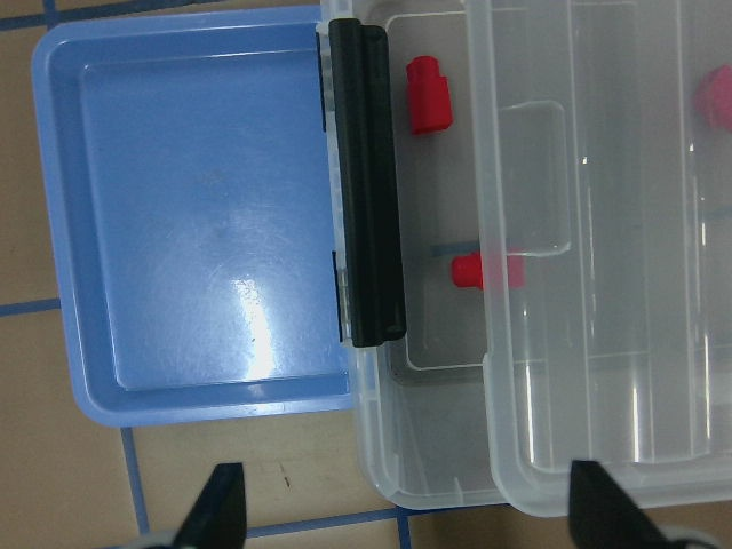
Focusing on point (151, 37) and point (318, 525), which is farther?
point (318, 525)

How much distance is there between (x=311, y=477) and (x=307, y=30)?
1.270ft

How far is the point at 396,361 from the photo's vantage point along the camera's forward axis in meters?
0.474

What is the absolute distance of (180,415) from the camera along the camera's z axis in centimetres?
44.6

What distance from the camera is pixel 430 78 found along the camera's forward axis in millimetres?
423

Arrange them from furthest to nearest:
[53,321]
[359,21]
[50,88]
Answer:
[53,321]
[50,88]
[359,21]

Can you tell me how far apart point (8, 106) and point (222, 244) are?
0.212m

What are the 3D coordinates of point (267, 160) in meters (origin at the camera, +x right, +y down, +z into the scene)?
(-0.089, -0.097, 0.455)

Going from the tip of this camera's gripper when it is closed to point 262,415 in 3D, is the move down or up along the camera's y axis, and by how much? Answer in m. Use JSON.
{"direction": "down", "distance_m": 0.062}

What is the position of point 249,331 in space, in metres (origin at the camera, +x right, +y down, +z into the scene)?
(-0.107, 0.051, 0.468)

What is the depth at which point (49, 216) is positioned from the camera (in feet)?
1.418

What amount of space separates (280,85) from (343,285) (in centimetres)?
23.0

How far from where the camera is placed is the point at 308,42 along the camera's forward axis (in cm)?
43.9

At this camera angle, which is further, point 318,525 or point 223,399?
point 318,525

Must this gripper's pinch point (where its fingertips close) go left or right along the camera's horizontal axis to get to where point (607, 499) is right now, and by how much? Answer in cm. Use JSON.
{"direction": "right", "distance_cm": 4.3}

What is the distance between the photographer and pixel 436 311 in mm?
472

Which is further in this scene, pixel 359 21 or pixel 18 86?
pixel 18 86

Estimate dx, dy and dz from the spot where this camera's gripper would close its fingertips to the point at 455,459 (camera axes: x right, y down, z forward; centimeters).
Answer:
(4.4, 6.4, 18.9)

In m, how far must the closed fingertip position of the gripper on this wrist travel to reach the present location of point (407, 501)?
0.167

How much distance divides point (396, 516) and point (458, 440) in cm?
16.0

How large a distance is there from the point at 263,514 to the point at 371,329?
0.284 meters

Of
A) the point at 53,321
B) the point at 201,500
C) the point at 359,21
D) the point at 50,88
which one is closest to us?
the point at 201,500

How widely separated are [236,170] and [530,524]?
0.419 meters

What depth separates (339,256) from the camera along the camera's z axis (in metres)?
0.302

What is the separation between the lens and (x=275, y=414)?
1.478 feet

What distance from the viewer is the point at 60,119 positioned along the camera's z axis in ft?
1.415

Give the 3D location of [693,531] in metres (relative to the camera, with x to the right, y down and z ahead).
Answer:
(0.306, 0.244, 0.499)
